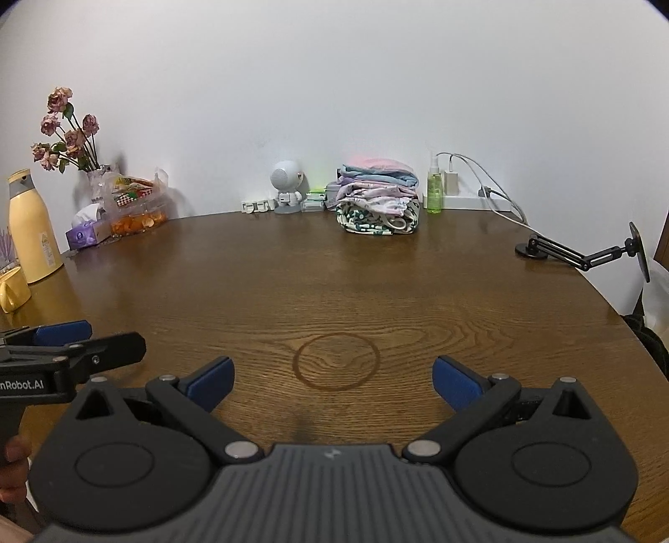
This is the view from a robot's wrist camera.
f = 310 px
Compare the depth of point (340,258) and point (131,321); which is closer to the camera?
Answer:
point (131,321)
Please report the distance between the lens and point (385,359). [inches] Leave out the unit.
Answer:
10.6
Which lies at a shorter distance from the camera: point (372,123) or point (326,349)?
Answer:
point (326,349)
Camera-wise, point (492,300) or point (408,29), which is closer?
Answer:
point (492,300)
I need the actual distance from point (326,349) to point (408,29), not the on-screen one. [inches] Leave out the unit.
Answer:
29.5
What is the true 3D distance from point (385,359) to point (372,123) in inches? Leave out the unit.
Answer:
24.5
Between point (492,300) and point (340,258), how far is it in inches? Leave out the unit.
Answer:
9.3
